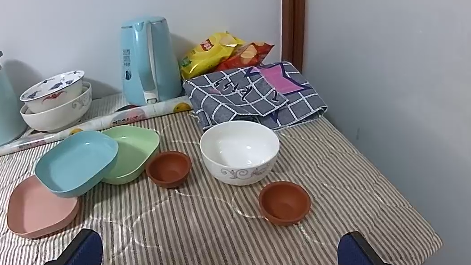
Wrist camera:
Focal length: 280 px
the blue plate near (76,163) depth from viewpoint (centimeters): 43.8
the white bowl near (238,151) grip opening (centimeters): 11.8
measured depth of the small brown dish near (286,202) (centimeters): 39.1
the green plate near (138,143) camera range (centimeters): 52.9
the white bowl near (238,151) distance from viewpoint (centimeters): 47.1
